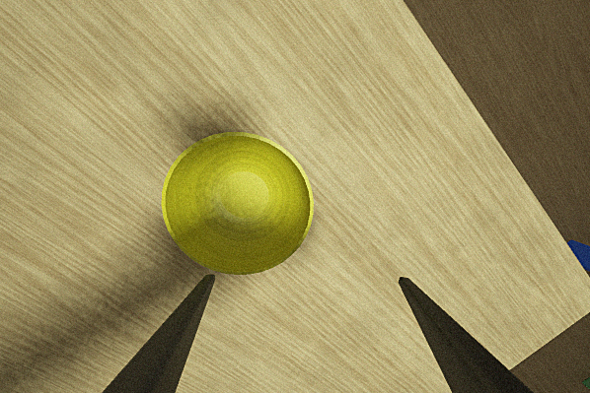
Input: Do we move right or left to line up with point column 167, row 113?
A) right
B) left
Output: B
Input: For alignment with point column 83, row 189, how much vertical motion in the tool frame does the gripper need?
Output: 0.002 meters up
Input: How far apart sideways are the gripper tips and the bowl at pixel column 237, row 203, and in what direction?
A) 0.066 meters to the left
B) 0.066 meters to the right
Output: A
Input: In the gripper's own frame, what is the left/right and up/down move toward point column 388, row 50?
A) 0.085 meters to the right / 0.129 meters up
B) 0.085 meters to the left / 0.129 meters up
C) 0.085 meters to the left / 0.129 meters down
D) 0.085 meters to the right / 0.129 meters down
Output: A
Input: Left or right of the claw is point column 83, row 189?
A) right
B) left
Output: B
